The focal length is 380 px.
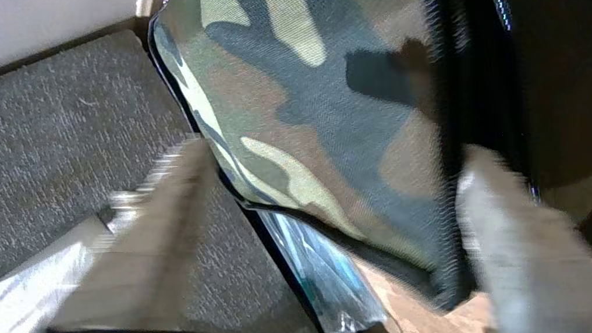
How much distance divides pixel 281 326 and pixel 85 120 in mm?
527

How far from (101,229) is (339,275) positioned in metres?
0.428

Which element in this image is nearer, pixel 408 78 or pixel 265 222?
pixel 408 78

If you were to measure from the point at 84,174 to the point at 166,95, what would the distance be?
188mm

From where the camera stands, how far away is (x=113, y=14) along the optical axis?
623 mm

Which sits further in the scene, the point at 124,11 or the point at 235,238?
the point at 235,238

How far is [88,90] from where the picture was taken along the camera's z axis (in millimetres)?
610

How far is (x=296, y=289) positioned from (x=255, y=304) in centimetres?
9.7

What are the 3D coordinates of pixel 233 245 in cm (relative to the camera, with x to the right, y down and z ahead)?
(-12.1, 15.4, 72.6)

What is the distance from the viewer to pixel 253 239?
74.4 cm

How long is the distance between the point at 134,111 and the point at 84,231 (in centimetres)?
21.8

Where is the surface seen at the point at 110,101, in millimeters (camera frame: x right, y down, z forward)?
(-305, -108, 622)

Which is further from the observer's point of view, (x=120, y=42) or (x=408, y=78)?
(x=120, y=42)

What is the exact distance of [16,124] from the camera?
1.849 feet

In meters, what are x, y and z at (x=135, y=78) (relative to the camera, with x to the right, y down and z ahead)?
(-0.272, -0.149, 0.641)

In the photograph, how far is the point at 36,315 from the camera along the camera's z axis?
22.95 inches

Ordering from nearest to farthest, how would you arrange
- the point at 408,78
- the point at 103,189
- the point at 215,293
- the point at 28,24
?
the point at 408,78
the point at 28,24
the point at 103,189
the point at 215,293

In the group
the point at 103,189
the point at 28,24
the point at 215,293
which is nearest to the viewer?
the point at 28,24

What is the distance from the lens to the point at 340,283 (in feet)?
2.311

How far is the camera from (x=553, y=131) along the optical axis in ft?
0.466

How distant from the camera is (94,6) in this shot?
56.3 cm

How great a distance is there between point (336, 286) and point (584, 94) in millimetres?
620

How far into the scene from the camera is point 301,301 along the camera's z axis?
78.4cm
